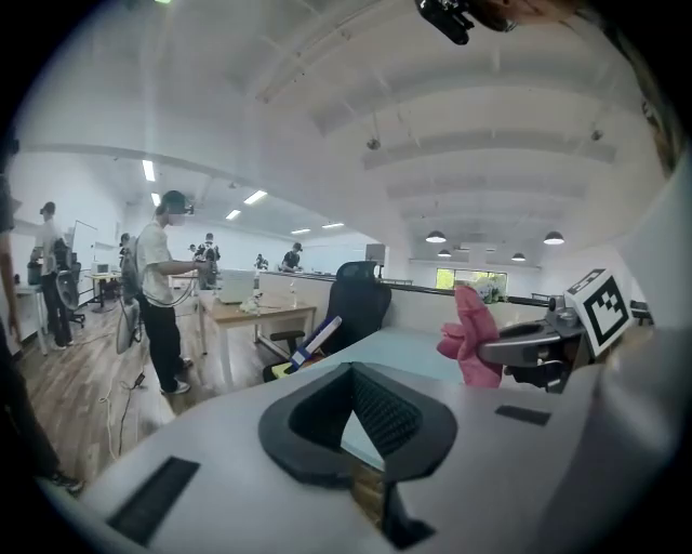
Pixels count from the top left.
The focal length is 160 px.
Between the spot at pixel (382, 227) and the spot at pixel (351, 372), the more distant from the lens is the spot at pixel (382, 227).
The camera's distance to the spot at pixel (376, 250) comes out to 5.70 metres.
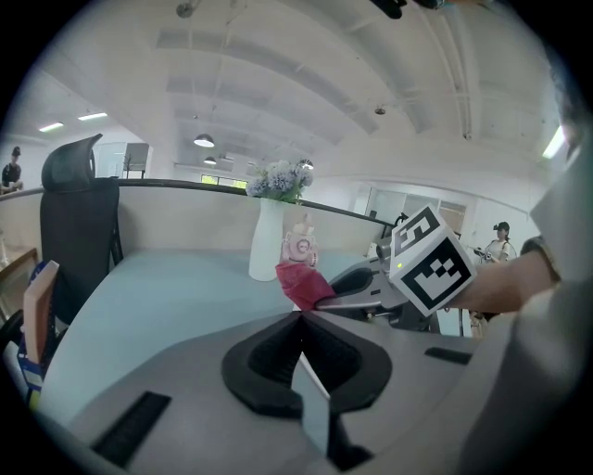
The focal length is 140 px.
Between the spot at pixel (406, 131) and the spot at pixel (290, 121), the more distant from the lens is the spot at pixel (290, 121).
The camera's distance to the spot at pixel (310, 286) comes out to 0.18 metres.
